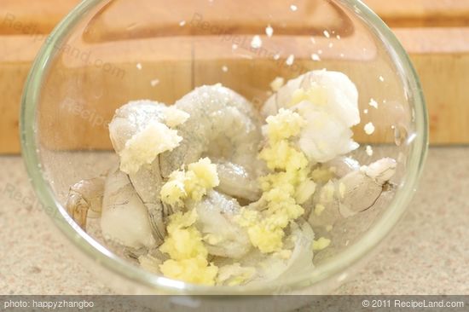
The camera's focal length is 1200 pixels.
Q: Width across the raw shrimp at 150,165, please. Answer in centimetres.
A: Approximately 2.0 centimetres.
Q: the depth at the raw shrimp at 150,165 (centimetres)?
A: It's roughly 41.8 centimetres from the lens.
